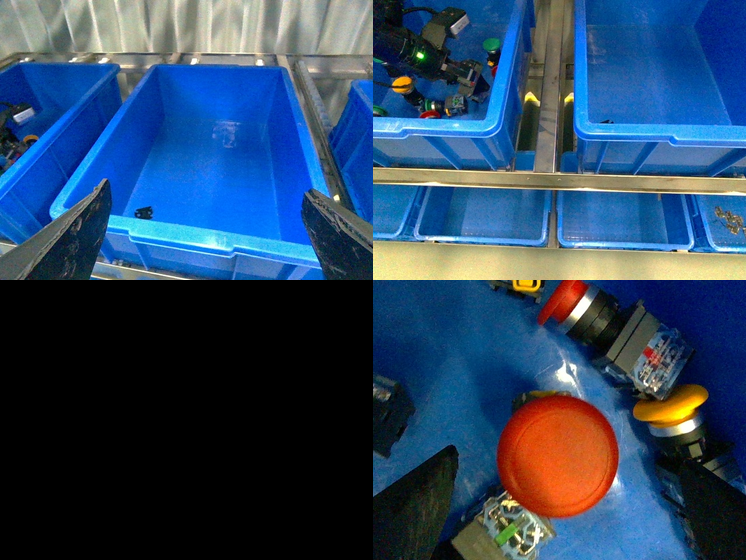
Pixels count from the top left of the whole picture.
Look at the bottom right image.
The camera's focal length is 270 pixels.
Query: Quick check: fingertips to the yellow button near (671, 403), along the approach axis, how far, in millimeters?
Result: The along-axis distance from the fingertips to the yellow button near (671, 403) works out to 37 millimeters.
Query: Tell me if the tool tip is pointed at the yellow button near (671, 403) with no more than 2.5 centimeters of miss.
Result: No
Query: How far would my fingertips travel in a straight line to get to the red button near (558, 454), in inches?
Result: The red button near (558, 454) sits 0.9 inches from the gripper's fingertips.
